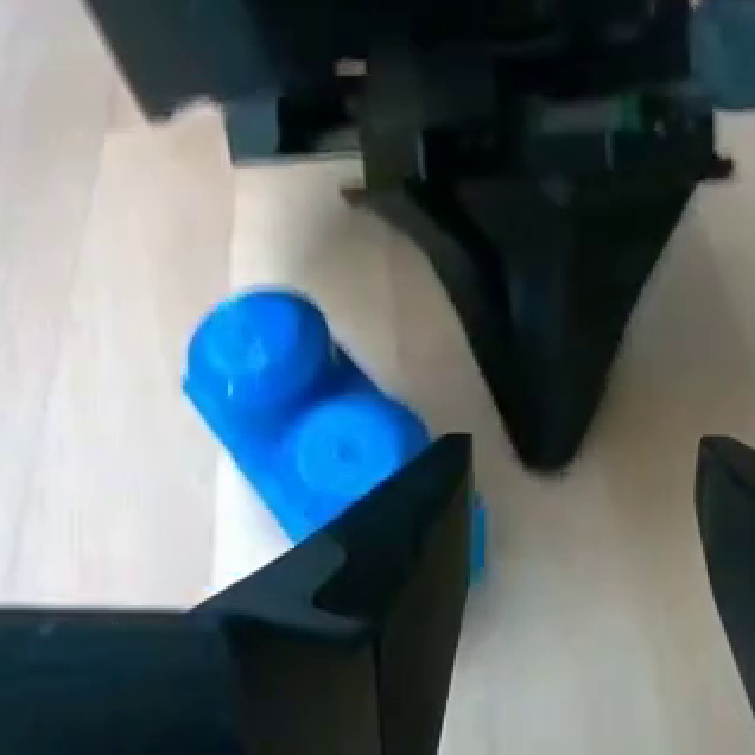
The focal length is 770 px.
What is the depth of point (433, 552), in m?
0.08
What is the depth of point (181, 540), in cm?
17.7
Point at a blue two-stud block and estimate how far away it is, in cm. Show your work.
Location: (319, 435)
Endpoints: (228, 449), (349, 357)
Apparent size = sqrt((349 - 228)^2 + (449 - 357)^2) = 152 px
True size ≈ 2.9 cm
Distance from the camera = focal length * true size / apparent size = 770 * 2.9 / 152 = 14.7 cm
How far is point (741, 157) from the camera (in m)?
0.25
